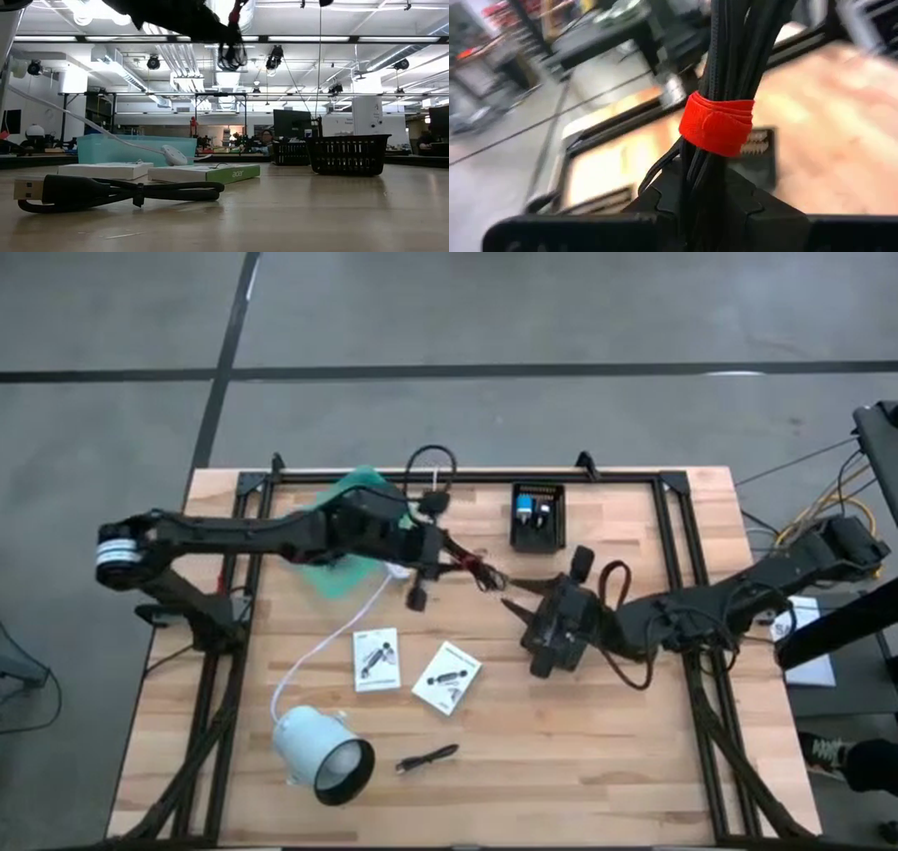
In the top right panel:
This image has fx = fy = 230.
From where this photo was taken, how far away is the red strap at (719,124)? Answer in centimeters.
about 7.8 cm
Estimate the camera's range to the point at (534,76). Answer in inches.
about 154.6 in
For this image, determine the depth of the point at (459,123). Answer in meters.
about 3.413 m
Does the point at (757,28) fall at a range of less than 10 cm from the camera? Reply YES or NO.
YES
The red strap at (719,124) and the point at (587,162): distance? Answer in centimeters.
about 53.8 cm
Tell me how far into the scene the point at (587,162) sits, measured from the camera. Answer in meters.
about 0.556 m
